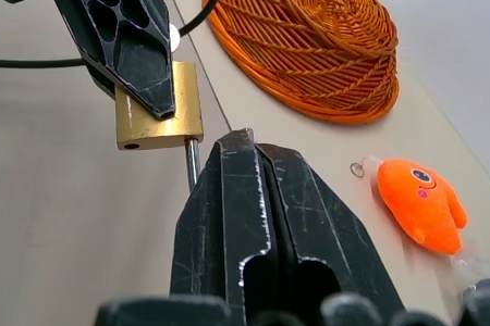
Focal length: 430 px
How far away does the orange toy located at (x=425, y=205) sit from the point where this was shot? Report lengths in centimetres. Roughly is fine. around 40 centimetres
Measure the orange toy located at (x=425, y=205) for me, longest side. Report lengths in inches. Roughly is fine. around 4 inches
